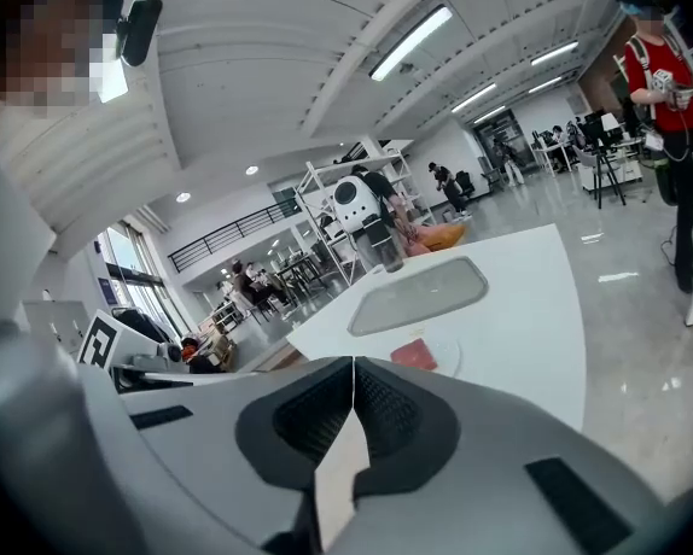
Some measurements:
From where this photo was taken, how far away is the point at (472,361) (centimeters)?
21.4 cm
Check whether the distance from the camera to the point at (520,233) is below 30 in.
yes
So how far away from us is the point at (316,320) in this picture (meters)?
0.722 m
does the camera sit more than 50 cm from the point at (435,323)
no
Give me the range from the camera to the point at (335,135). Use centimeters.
283.5 cm
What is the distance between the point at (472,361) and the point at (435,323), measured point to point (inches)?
4.9 in
